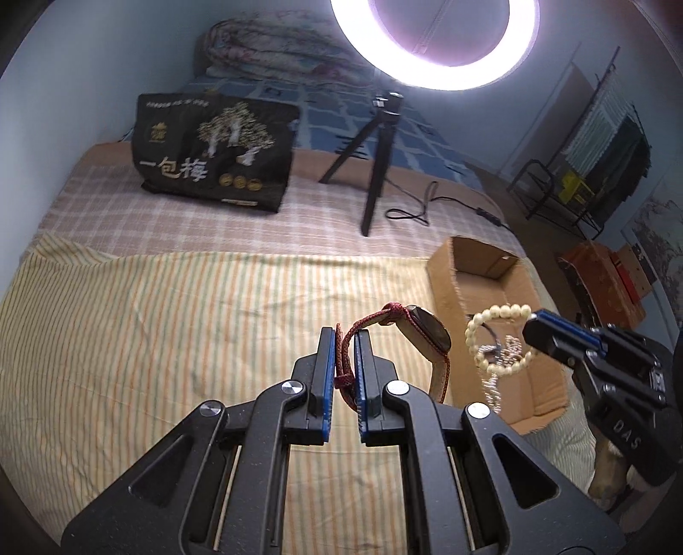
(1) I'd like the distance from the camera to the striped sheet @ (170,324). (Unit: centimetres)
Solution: 21.4
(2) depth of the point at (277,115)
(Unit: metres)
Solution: 0.261
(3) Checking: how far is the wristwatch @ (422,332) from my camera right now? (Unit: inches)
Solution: 4.7
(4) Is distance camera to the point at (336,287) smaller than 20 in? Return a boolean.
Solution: true
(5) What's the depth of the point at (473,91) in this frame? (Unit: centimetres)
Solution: 129.1
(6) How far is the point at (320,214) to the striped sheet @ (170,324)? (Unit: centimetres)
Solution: 25.0
